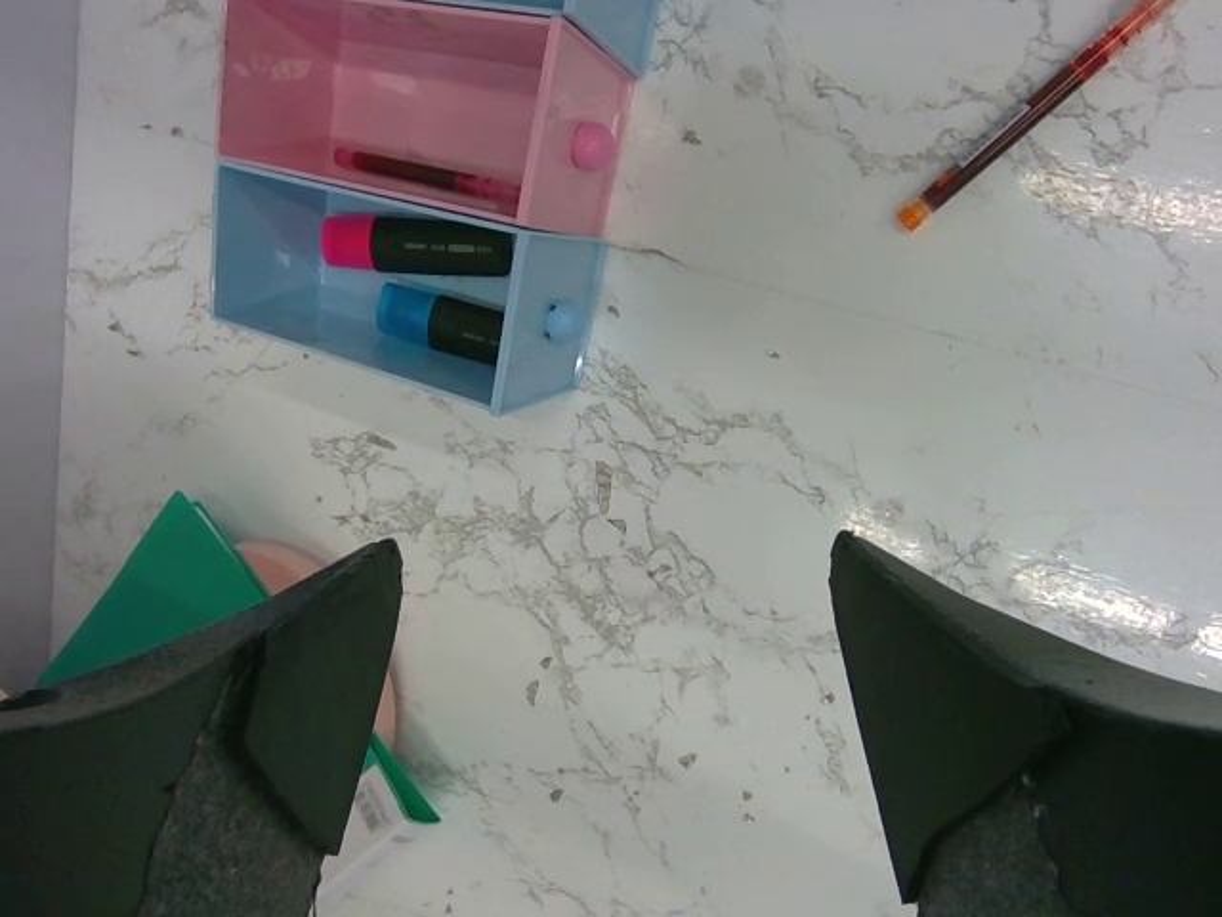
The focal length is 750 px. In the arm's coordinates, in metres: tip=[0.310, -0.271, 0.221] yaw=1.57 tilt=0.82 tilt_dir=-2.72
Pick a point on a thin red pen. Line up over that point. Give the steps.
Thin red pen: pixel (1114, 39)
Spot straight below the gripper: (803, 440)
Offset right in the picture ≈ 0.108 m
Offset up in the picture ≈ 0.150 m
Picture right, in the arm's axes = (cos(yaw), sin(yaw)) = (cos(1.57), sin(1.57)) = (0.001, 1.000)
Picture up, in the arm's axes = (-sin(yaw), cos(yaw)) = (-1.000, 0.001)
Move = offset right × picture right + offset up × picture up = 0.108 × (0.001, 1.000) + 0.150 × (-1.000, 0.001) = (-0.150, 0.108) m
Goal = tip + move = (0.310, -0.271) + (-0.150, 0.108) = (0.160, -0.163) m
Length of the move = √((-0.150)² + 0.108²) = 0.185 m
Lined up to begin with (within 0.02 m)? 0.185 ≥ 0.02, so no
